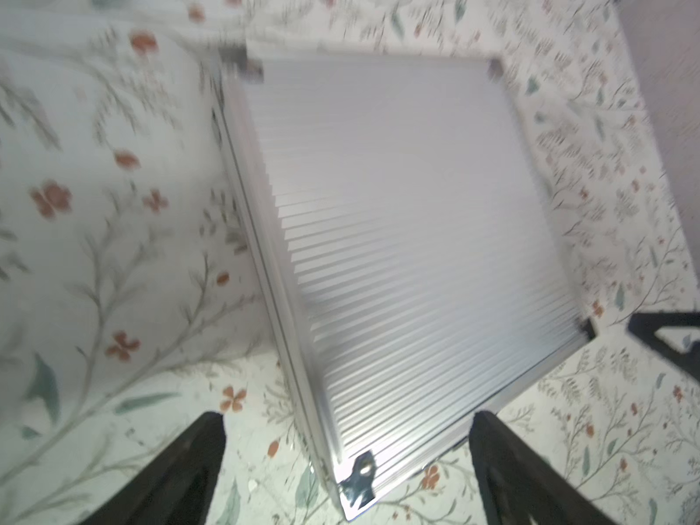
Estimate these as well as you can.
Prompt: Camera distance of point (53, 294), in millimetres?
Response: about 150 mm

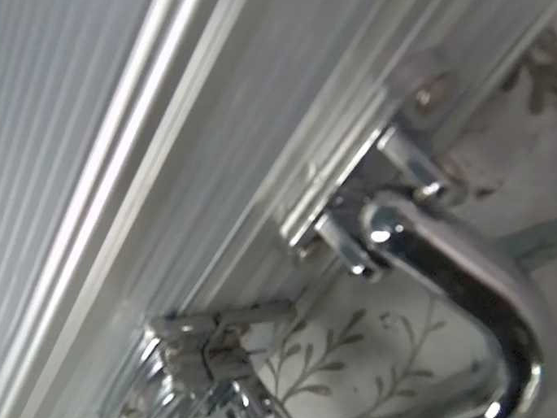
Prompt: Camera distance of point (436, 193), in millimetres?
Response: about 79 mm

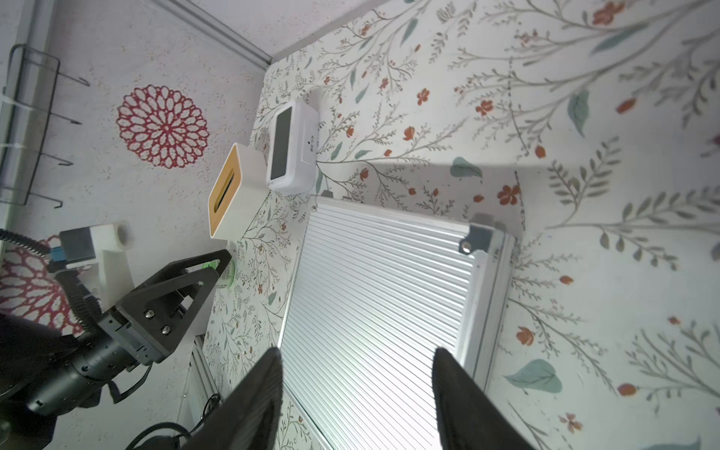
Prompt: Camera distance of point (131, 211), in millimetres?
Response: about 570 mm

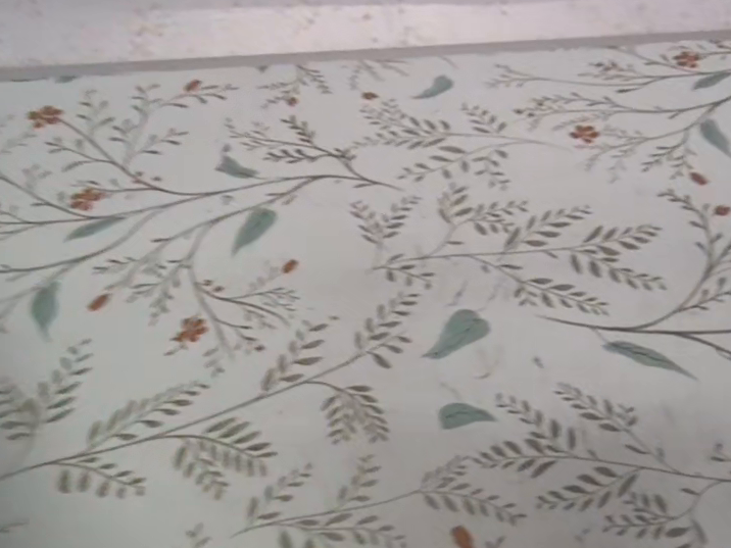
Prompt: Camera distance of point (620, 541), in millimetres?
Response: about 230 mm

